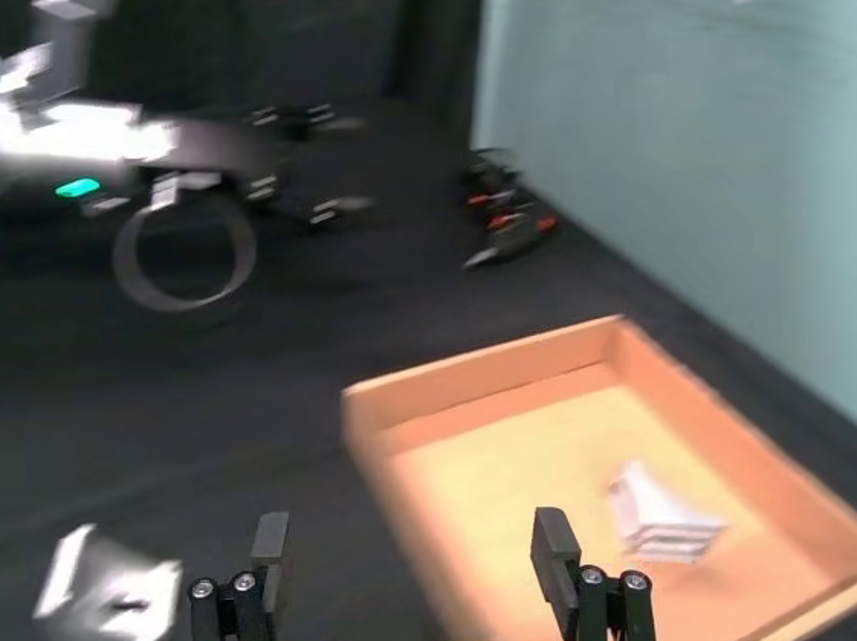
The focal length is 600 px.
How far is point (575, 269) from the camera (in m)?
0.53
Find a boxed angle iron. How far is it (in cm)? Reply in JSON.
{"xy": [660, 510], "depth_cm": 29.4}
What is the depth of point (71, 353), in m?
0.41
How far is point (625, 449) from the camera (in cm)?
36.9
